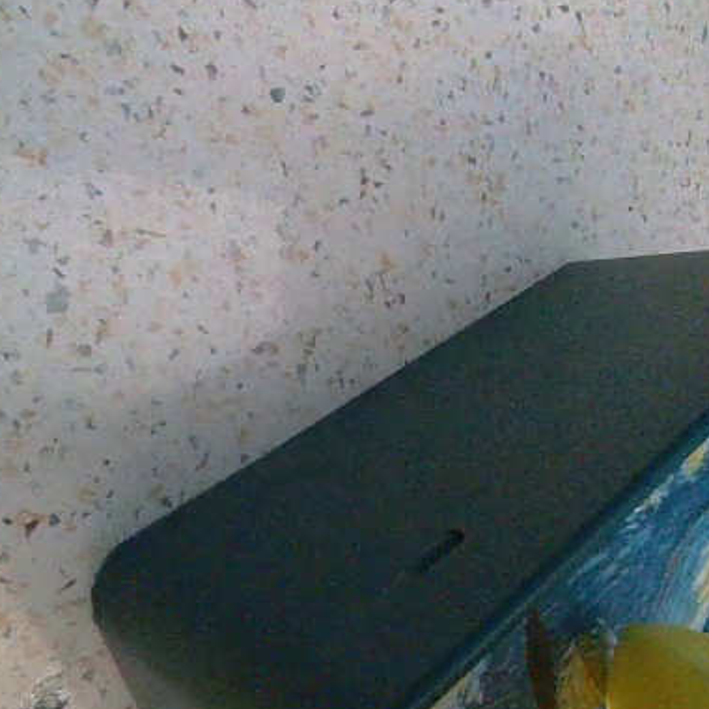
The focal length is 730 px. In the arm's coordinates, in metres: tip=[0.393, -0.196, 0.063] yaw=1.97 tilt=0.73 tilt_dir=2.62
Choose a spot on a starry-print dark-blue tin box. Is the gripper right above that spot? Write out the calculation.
Starry-print dark-blue tin box: at (622, 450)
Going straight down, the gripper lands at: (265, 659)
Error right in the image ≈ 0.048 m
Error up in the image ≈ 0.025 m
Image right, in the arm's axes = (cos(yaw), sin(yaw)) = (cos(1.97), sin(1.97)) = (-0.389, 0.921)
Image up, in the arm's axes = (-sin(yaw), cos(yaw)) = (-0.921, -0.389)
Move = error right × image right + error up × image up = 0.048 × (-0.389, 0.921) + 0.025 × (-0.921, -0.389) = (-0.042, 0.034) m
New position = tip + move = (0.393, -0.196) + (-0.042, 0.034) = (0.351, -0.162) m
Distance to move = √((-0.042)² + 0.034²) = 0.054 m
Lined up (within 0.02 m)? 0.054 ≥ 0.02, so no
